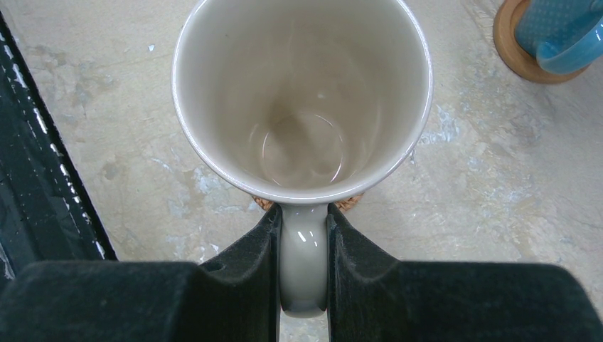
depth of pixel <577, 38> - 21.0 centimeters
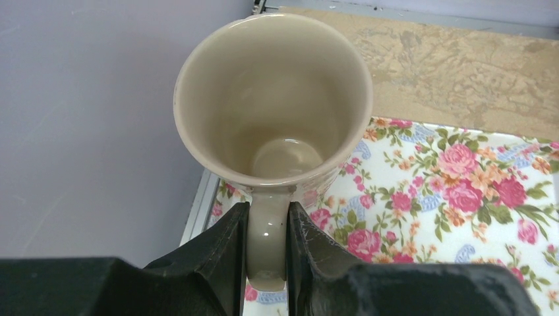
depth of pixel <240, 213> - 12.2 centimeters
